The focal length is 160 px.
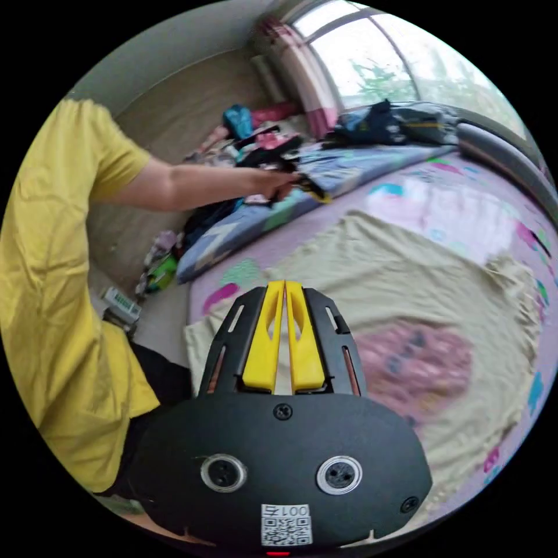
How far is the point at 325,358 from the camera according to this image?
0.07 m

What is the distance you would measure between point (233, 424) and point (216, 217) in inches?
36.17

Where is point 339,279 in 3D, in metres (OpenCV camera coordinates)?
(0.156, -0.015, 0.417)

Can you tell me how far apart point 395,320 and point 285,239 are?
18.61 inches

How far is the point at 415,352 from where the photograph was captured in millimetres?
241

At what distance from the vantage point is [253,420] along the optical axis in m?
0.04

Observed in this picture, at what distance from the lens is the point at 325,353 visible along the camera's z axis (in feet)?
0.23

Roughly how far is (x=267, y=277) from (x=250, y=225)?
10.18 inches

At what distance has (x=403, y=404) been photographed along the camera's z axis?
0.662 feet

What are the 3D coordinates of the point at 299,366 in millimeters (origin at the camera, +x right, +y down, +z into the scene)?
(8, 35, 65)

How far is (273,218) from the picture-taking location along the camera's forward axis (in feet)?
2.15

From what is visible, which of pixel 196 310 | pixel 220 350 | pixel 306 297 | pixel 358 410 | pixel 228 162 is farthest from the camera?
pixel 228 162

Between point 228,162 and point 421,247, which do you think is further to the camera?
point 228,162

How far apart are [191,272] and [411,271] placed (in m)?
0.81

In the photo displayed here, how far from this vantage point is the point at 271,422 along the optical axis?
4.1cm

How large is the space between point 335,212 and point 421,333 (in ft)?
1.80

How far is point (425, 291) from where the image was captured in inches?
11.35

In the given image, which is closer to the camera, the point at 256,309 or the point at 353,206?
the point at 256,309

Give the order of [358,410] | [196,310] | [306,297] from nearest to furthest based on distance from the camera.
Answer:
1. [358,410]
2. [306,297]
3. [196,310]

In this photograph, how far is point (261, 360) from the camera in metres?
0.07

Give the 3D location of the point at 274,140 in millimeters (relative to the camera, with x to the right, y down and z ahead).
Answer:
(-47, -1141, 1000)

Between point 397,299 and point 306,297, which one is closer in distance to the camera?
point 306,297

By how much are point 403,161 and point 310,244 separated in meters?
0.95
